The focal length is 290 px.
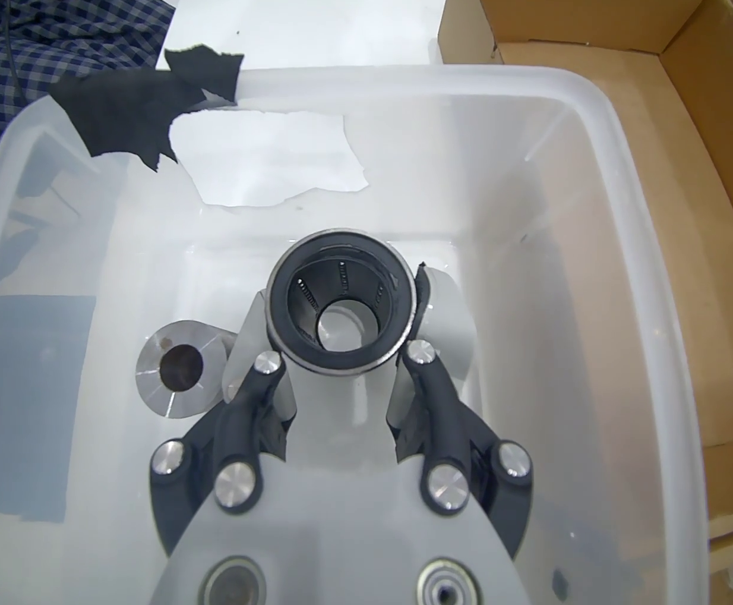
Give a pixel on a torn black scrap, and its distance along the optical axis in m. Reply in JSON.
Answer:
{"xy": [133, 106], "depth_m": 0.082}

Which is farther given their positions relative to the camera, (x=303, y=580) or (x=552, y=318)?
(x=552, y=318)

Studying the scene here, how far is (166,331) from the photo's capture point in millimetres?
110

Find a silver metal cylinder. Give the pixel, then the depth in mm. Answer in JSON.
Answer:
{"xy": [174, 368], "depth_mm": 111}

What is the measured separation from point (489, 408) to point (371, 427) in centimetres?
6.2

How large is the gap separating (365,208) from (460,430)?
0.11m

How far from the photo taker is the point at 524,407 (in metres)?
0.12

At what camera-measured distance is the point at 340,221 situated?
0.16 meters

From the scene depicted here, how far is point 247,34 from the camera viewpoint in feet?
0.72

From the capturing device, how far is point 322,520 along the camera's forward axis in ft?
0.18

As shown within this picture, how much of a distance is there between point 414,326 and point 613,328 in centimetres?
5.7

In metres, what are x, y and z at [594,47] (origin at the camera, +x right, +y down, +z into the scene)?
(0.194, -0.215, 0.215)

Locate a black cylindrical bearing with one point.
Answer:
(300, 300)

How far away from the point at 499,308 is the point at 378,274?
68 millimetres

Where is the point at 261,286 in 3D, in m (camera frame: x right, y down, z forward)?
(-0.064, -0.009, 0.167)

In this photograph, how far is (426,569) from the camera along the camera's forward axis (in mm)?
49

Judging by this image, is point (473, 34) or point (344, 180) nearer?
point (344, 180)

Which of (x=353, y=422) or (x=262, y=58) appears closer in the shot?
(x=353, y=422)

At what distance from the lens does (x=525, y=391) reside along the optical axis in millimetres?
120

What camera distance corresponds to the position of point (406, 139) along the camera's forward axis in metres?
0.10
